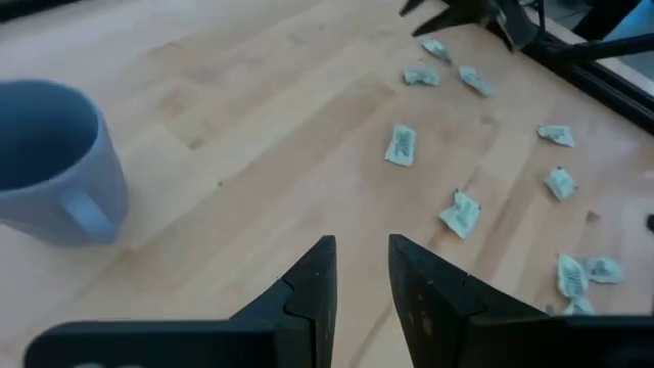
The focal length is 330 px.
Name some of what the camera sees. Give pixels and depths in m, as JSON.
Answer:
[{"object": "blue cup", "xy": [49, 164], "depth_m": 0.258}]

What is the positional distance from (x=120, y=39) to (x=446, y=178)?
40.5cm

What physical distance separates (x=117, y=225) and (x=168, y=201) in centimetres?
4.2

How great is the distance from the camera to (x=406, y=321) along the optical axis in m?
0.091

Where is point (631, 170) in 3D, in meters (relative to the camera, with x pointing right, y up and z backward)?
(0.431, 0.025, -0.468)

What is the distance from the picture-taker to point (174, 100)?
0.348 metres

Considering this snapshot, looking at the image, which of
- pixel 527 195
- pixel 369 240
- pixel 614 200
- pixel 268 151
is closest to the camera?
pixel 369 240

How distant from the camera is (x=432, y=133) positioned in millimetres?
413

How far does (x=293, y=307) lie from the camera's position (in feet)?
0.202

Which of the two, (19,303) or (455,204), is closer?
(19,303)

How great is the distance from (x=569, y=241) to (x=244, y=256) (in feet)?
1.172

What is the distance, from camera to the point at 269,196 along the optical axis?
0.315 meters

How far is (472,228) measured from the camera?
351 millimetres

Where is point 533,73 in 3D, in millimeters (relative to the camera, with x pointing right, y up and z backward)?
(340, 190, -545)

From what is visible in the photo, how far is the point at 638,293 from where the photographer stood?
14.03 inches

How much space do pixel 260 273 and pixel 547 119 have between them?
0.466 meters

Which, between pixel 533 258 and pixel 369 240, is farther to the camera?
pixel 533 258

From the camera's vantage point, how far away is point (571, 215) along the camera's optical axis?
1.299ft
